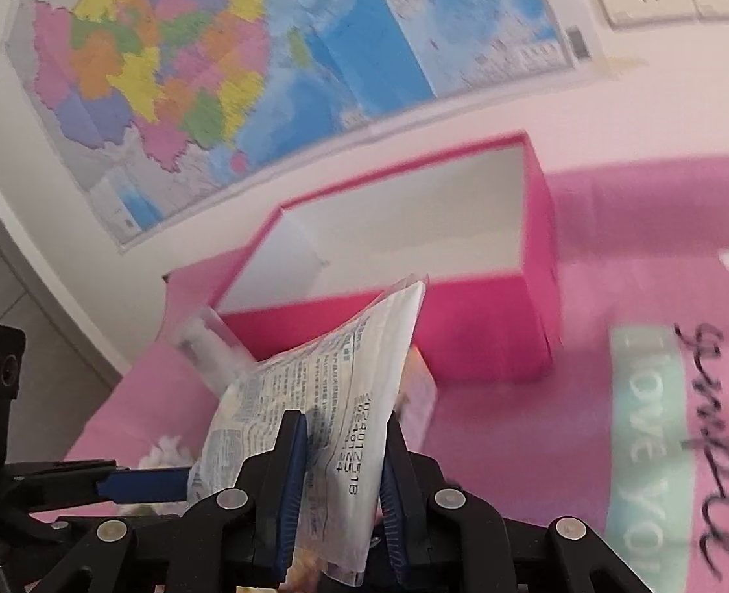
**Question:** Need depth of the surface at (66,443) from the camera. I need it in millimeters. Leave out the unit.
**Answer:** 1119

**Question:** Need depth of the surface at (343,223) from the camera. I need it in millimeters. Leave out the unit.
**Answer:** 429

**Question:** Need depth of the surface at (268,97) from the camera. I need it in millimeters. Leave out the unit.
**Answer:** 396

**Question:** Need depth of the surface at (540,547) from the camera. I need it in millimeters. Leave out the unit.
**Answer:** 62

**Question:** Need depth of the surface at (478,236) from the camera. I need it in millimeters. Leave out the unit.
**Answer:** 378

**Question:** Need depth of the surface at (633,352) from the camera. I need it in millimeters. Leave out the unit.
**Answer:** 208

